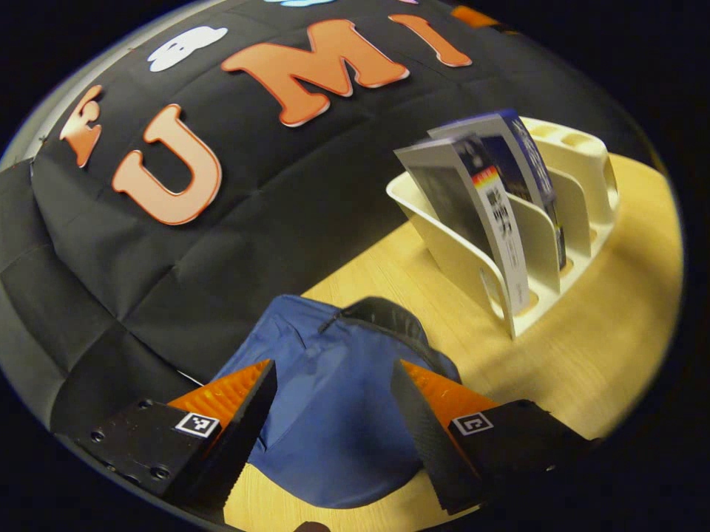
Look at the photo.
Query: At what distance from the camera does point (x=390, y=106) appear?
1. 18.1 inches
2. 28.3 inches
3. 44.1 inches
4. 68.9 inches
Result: 1
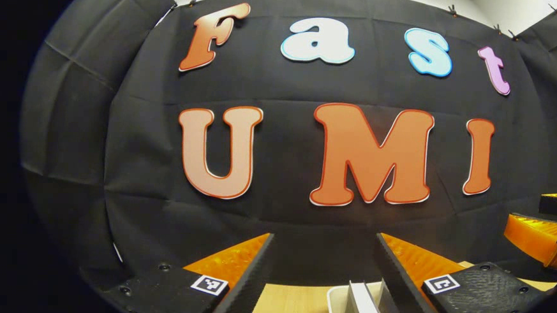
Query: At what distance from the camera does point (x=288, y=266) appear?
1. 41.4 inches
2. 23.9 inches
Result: 2
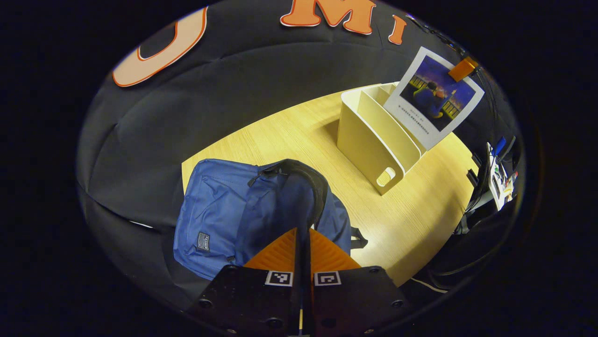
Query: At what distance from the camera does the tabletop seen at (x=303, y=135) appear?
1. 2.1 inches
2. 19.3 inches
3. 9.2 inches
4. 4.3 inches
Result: 2
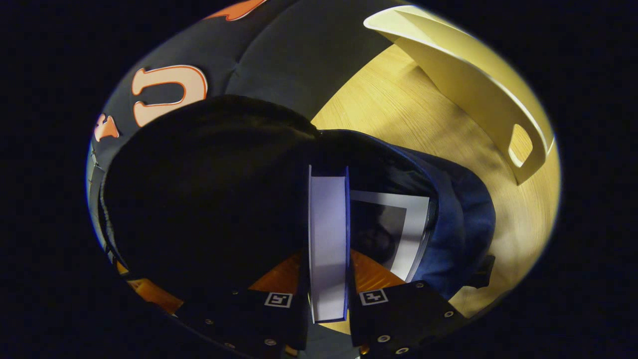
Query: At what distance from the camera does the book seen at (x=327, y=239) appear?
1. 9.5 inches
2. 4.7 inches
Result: 2
